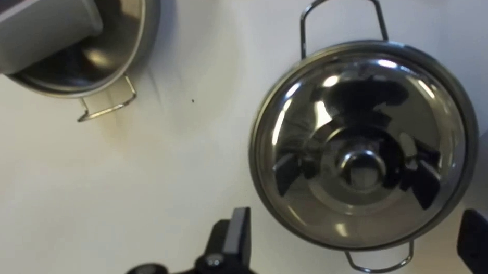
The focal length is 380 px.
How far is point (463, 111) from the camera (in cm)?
14.9
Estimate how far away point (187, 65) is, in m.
0.227
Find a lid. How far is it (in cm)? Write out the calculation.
Location: (365, 131)
Endpoints: (253, 128), (473, 162)
Size in the image = √((473 − 253)² + (162 − 128)²) = 223 px
Real size ≈ 9.1 cm
Depth = focal length × real size ÷ size in the image = 380 × 9.1 ÷ 223 = 15.5 cm
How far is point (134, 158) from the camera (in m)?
0.255
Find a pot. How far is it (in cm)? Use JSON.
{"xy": [83, 69], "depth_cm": 21.6}
